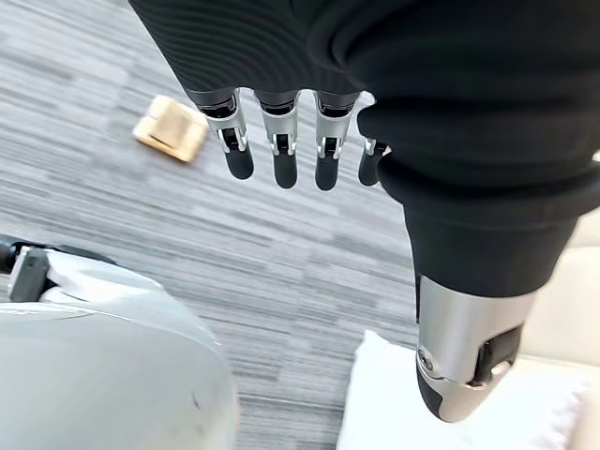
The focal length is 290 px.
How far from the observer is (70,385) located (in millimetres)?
145

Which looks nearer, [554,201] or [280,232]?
[554,201]

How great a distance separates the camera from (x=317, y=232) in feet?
2.262

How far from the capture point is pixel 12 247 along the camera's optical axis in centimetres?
48.9

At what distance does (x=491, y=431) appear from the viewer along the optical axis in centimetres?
42.8

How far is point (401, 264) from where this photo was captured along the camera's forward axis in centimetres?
74.8

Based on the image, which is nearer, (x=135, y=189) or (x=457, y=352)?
(x=457, y=352)

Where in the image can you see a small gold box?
(172, 128)

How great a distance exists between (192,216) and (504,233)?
620 mm

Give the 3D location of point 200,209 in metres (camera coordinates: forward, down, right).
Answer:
(0.613, -0.067, -0.225)

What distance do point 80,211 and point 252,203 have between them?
0.319m

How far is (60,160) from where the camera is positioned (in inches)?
21.42

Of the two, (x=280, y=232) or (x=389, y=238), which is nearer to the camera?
(x=280, y=232)

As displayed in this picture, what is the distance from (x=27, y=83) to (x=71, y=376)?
680 mm

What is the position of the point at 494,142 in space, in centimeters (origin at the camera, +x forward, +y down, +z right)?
(4.5, -1.5, 2.9)

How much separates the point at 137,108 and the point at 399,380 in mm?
750

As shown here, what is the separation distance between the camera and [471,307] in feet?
0.217

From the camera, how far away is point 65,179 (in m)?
0.543
